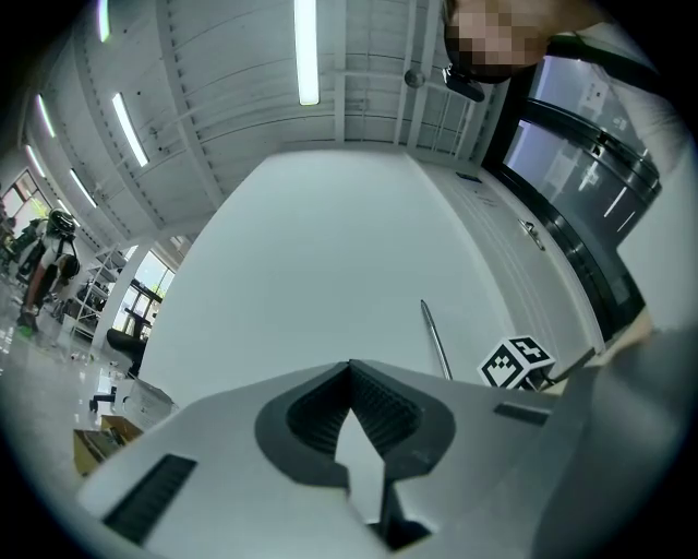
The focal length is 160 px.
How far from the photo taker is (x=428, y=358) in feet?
1.372

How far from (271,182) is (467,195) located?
1564 mm

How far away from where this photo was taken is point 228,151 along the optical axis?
5.509 ft

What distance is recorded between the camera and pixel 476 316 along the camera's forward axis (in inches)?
19.76

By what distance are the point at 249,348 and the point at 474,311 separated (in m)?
0.767

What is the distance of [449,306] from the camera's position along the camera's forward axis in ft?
1.710

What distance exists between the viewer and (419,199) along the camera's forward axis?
0.948 metres

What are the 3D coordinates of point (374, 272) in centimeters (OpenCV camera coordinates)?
(9.3, -2.4, 59.2)

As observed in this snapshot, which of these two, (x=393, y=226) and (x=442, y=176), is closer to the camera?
(x=393, y=226)

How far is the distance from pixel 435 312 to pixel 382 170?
3.943 ft

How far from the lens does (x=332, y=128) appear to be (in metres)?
1.651

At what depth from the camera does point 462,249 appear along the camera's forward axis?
707 mm

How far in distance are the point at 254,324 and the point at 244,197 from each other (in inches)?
36.22

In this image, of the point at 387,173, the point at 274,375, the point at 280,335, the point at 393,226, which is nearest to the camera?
the point at 274,375

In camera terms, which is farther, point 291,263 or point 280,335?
point 291,263

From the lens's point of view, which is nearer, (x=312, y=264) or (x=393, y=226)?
(x=312, y=264)

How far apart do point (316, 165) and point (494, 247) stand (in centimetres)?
144.3

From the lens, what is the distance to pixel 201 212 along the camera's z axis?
2400mm

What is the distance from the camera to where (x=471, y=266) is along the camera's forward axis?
25.29 inches

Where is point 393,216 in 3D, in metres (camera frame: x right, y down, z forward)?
(0.230, -0.326, 0.814)

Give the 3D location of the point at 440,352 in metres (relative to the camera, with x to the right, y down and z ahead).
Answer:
(0.258, 0.207, 0.411)

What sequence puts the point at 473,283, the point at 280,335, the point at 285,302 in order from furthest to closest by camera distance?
1. the point at 473,283
2. the point at 285,302
3. the point at 280,335

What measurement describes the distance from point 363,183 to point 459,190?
2.868 feet
